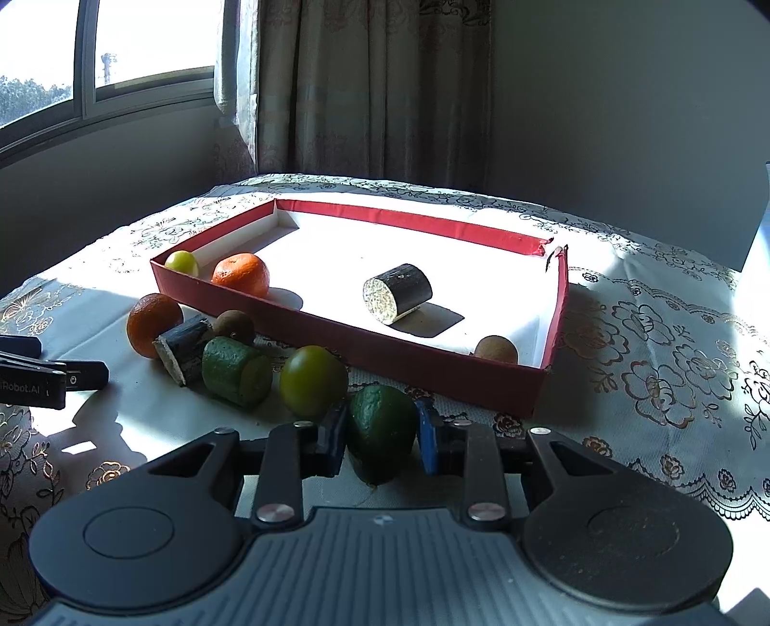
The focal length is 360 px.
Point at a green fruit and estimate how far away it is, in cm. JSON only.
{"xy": [314, 379], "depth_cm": 16.6}
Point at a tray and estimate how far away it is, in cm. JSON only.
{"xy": [495, 281], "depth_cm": 29.7}
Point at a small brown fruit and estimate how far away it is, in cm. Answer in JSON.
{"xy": [493, 348], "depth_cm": 19.3}
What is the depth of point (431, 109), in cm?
99.4
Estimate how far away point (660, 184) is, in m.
0.808
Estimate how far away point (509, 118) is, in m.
1.050
